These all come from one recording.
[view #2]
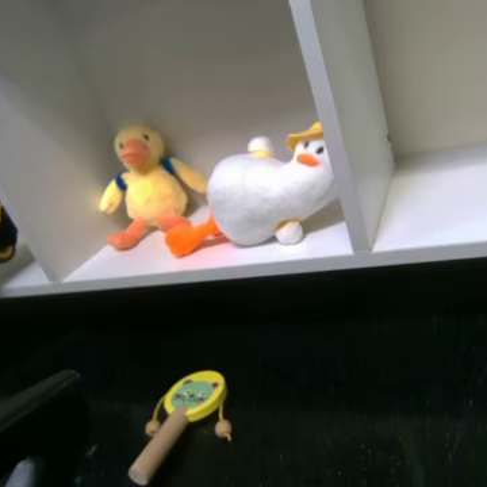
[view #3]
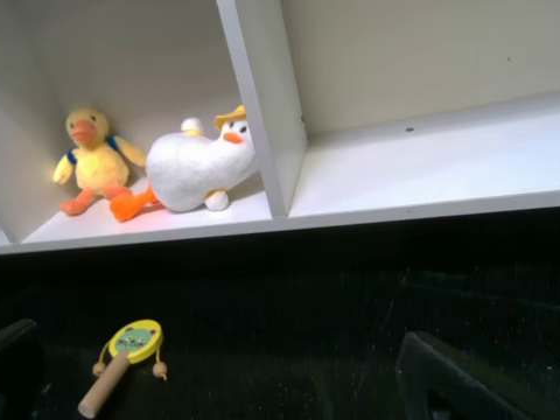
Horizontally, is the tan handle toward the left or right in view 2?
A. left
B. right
A. left
